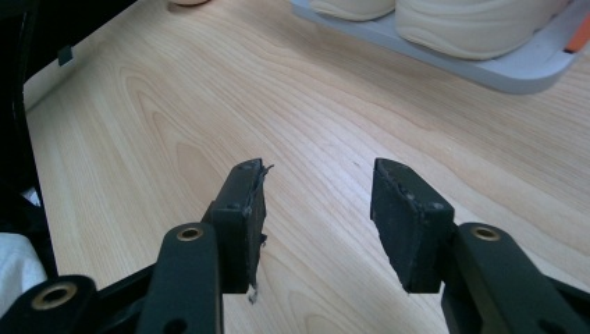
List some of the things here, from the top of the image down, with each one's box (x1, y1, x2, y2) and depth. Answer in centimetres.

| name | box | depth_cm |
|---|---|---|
| light gray tray | [291, 0, 590, 95] | 17.7 |
| beige round object | [395, 0, 569, 60] | 17.1 |

